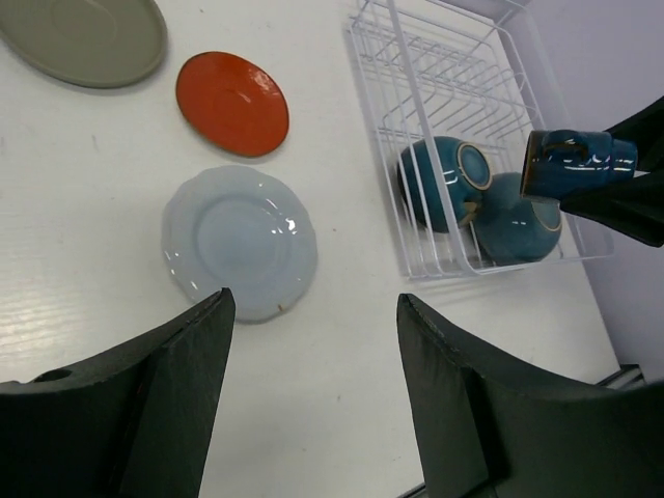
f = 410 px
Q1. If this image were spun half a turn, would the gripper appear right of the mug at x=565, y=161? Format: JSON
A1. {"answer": "yes"}

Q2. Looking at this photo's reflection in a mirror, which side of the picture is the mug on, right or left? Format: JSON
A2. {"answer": "left"}

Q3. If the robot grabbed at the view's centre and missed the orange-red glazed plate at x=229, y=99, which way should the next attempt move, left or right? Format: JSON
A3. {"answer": "left"}

